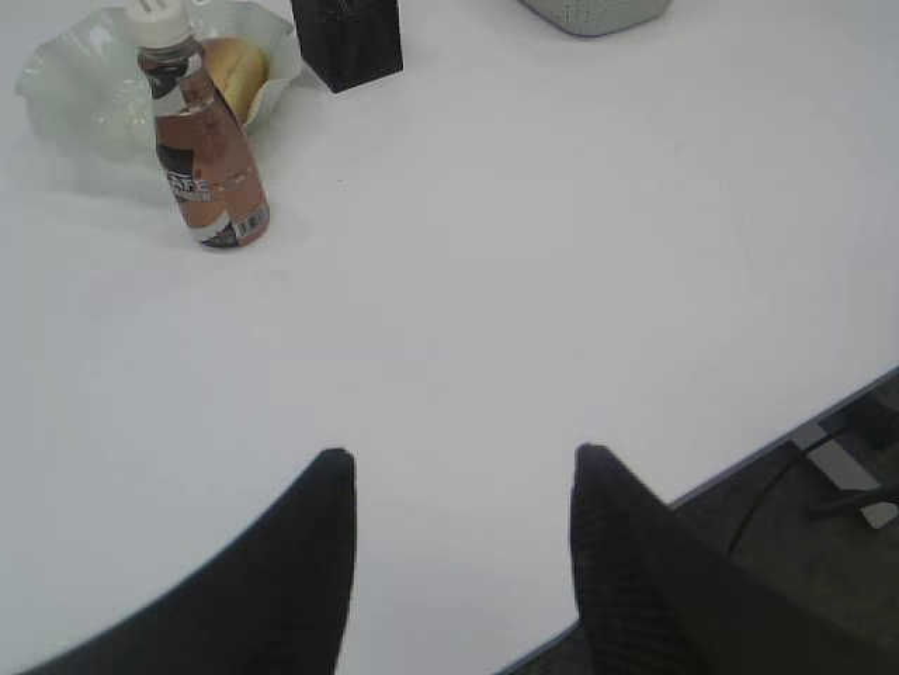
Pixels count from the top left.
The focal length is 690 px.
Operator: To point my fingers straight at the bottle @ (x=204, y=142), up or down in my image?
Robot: Up, in the image.
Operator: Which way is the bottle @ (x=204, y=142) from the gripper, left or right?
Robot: I'd say left.
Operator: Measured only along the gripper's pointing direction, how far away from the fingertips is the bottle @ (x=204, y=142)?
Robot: Around 33.7 cm to go.
